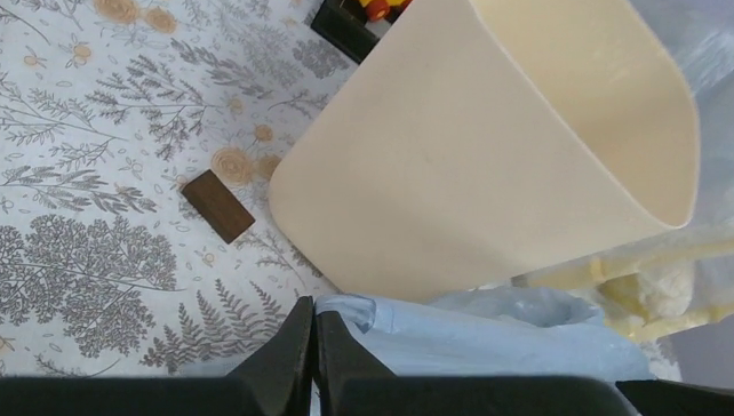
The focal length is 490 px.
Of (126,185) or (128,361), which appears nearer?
(128,361)

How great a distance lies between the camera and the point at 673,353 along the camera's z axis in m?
0.78

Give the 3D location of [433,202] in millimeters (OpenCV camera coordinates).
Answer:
(42, -3, 323)

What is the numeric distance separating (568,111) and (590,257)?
186 mm

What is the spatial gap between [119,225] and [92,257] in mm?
33

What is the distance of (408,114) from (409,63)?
2.8cm

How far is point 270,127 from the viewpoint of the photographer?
1.603 feet

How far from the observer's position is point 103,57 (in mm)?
411

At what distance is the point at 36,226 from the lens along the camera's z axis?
326mm

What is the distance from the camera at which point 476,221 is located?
1.040 ft

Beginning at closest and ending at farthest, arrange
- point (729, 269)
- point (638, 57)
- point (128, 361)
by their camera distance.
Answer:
point (128, 361), point (638, 57), point (729, 269)

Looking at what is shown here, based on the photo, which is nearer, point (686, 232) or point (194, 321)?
point (194, 321)

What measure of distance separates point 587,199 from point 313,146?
7.44 inches

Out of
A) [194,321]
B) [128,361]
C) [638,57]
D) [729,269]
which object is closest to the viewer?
[128,361]

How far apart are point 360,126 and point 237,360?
0.671ft

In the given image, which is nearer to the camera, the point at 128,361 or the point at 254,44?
the point at 128,361

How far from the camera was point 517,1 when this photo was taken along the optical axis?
1.346 ft

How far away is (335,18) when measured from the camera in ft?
1.88

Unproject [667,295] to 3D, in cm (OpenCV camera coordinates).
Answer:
(36.7, 10.8, 62.8)

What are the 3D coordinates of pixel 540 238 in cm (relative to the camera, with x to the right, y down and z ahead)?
(10.4, 1.9, 30.6)

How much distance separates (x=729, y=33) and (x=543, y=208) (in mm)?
470

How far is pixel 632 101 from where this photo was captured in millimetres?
412

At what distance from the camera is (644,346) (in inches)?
28.84
